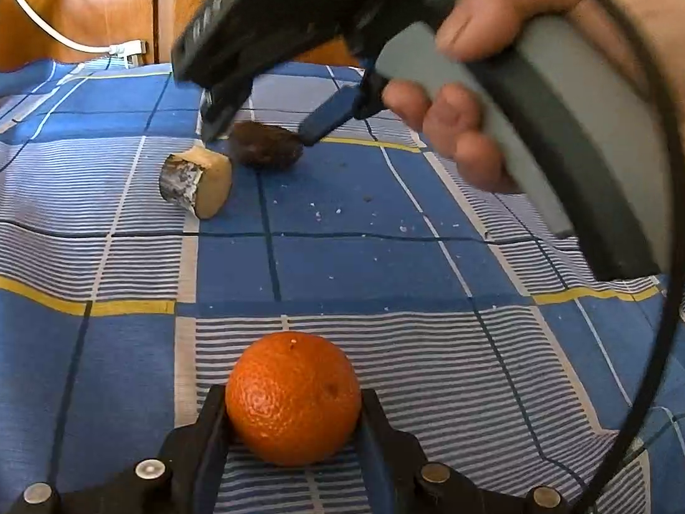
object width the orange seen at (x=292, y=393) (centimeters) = 3.6
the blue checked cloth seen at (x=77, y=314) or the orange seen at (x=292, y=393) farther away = blue checked cloth
